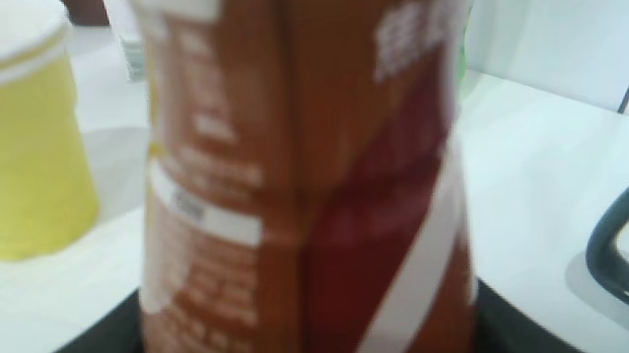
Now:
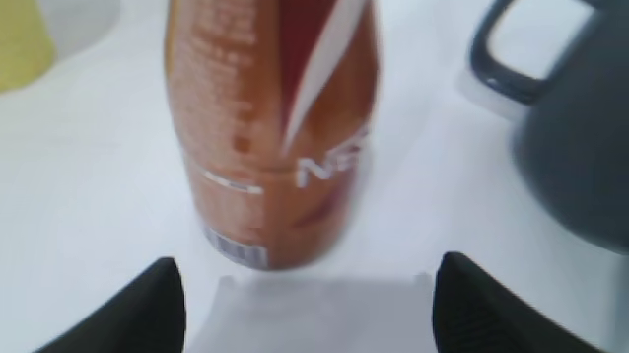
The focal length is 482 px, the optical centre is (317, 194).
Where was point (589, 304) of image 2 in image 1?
out of view
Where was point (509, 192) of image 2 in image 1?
out of view
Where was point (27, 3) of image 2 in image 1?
[68, 169]
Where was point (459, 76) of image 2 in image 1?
[561, 261]
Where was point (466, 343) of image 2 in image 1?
on the gripper
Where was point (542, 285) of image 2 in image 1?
out of view
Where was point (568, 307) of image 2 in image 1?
out of view
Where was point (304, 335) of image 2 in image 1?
out of view
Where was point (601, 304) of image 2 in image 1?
out of view
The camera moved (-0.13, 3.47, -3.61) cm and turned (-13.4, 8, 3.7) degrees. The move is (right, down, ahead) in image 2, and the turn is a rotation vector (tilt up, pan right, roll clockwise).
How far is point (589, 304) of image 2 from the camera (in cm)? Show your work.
Same point in image 1: out of view, so can't triangulate
Estimated depth ≈ 17.0 cm
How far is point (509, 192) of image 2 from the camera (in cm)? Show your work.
Same point in image 1: out of view, so can't triangulate
Estimated depth ≈ 20.3 cm
